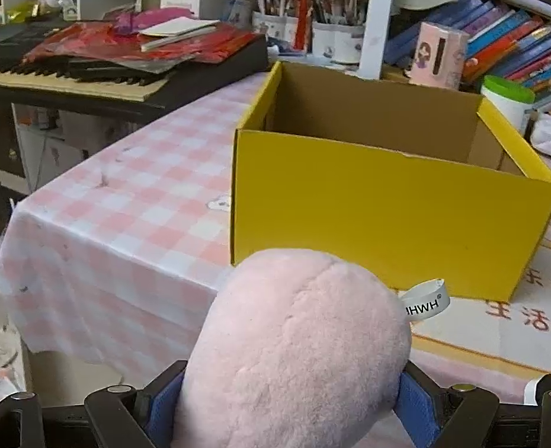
<question>Say the depth of the spot at (x=513, y=307). Roughly is fine. Say it as you would aloud.</question>
<answer>Three hundred forty-eight millimetres</answer>
<question>Say the depth of the spot at (x=58, y=239). Roughly is fine. Say it as you would aloud.</question>
<answer>Four hundred three millimetres</answer>
<question>Say the depth of the spot at (x=200, y=203). Roughly is fine. Say it as you would aloud.</question>
<answer>Four hundred forty-one millimetres</answer>
